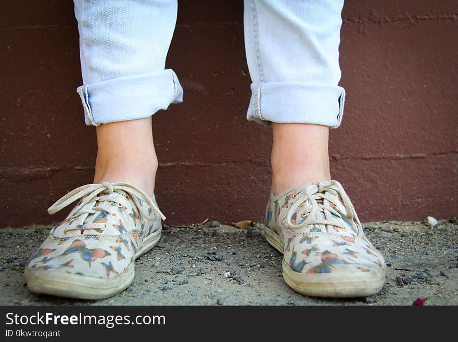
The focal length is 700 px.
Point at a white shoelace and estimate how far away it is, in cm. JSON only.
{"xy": [93, 198], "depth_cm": 75.4}
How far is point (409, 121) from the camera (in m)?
0.977
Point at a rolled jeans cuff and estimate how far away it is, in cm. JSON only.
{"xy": [129, 97], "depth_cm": 76.8}
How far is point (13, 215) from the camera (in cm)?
98.3
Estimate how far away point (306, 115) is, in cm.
78.4
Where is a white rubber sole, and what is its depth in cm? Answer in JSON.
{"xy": [86, 282], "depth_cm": 66.3}
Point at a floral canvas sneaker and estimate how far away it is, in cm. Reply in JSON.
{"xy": [96, 242], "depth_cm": 70.4}
